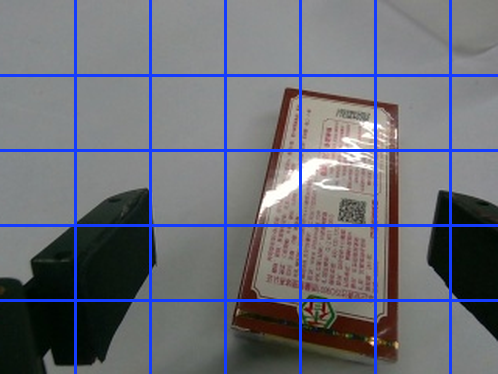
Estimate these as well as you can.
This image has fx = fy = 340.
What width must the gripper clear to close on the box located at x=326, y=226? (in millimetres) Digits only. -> 57
